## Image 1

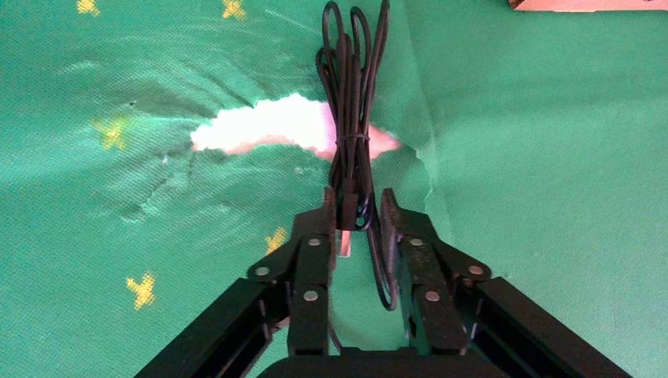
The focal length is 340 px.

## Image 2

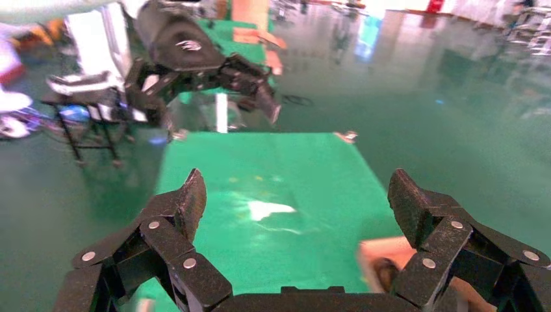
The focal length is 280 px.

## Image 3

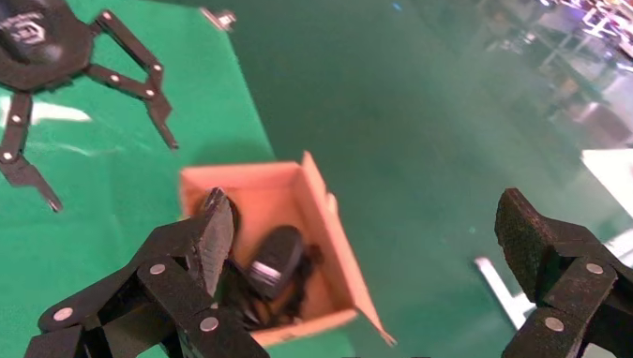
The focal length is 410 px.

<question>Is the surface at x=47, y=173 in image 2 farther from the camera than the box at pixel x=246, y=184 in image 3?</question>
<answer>Yes</answer>
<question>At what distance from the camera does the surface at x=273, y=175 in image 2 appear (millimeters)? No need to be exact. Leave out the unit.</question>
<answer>781</answer>
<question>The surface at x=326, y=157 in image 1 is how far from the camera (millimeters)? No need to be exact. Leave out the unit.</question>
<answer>202</answer>
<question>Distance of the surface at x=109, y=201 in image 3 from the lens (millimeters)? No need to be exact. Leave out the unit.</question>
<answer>544</answer>
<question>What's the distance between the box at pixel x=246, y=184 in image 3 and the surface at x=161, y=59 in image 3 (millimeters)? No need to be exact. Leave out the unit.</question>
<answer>318</answer>
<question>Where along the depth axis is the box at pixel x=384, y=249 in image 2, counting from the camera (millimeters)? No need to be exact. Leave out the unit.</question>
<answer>586</answer>
